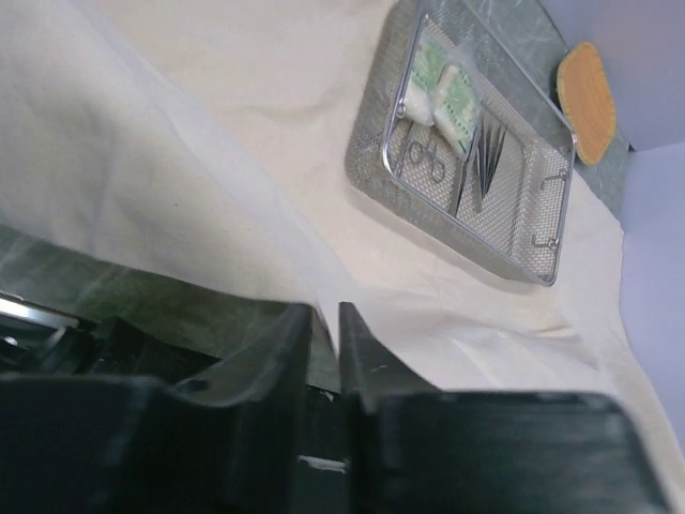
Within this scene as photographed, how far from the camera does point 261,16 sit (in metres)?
0.384

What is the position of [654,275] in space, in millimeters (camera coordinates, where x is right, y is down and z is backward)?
(651, 33, -860)

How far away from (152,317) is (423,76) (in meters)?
0.374

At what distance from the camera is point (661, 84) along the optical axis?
0.808m

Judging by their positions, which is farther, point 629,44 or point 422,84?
point 629,44

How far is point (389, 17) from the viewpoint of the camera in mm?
486

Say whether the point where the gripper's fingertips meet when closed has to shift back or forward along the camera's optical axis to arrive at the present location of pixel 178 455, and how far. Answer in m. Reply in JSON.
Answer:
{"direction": "back", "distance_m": 0.108}

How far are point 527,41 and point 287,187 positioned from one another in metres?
0.544

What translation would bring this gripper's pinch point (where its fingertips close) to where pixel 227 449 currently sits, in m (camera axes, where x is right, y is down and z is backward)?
(-0.008, 0.006, 0.097)

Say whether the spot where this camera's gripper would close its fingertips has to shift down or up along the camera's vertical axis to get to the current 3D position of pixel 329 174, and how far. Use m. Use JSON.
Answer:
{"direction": "up", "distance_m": 0.105}

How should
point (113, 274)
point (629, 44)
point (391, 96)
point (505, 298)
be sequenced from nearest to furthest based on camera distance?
1. point (113, 274)
2. point (391, 96)
3. point (505, 298)
4. point (629, 44)

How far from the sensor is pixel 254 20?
38.0 cm

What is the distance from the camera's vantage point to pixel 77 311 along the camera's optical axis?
0.291 m

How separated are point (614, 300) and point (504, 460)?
100.2 cm

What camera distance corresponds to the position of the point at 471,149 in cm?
56.4

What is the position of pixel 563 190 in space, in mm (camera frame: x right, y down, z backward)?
(328, -103, -613)

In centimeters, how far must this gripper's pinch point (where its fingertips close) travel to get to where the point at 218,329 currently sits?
23.0

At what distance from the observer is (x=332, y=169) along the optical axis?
0.429 metres

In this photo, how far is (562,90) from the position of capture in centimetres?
71.0

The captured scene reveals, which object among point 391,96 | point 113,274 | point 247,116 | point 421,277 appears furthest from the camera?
point 421,277

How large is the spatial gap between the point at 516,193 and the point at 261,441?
0.650 m

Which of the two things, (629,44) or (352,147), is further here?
(629,44)

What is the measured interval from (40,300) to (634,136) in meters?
1.141

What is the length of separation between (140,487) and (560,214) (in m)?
0.665

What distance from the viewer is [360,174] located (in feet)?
1.386

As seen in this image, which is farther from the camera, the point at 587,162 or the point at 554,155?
the point at 587,162

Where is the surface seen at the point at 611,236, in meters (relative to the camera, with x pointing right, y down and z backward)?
(0.563, -0.049, -0.862)
